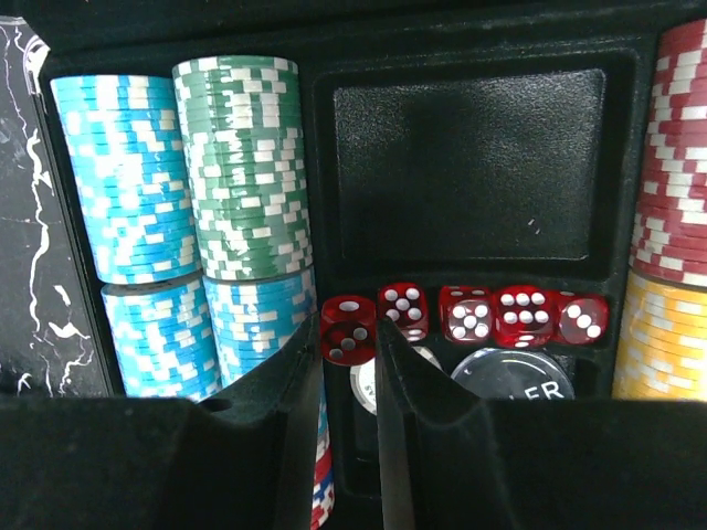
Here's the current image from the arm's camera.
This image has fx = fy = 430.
In this image, the depth of the spot at pixel [175, 391] is roughly 16.3 cm.
Of the spot at pixel [489, 42] and the spot at pixel [73, 441], the more distant from the viewpoint is the spot at pixel [489, 42].
Behind the spot at pixel [683, 46], at a greater camera distance, sits the spot at pixel [88, 298], by 6.1 cm.
The range from the camera to the spot at pixel [552, 162] is 14.9 cm.
The direct distance between the spot at pixel [73, 441] and the spot at pixel [683, 46] works out to 14.9 cm.
The spot at pixel [550, 379] lies at roughly 16.9 cm from the camera.
The vector from the spot at pixel [552, 162] to the spot at pixel [175, 391] has a length of 16.0 cm.
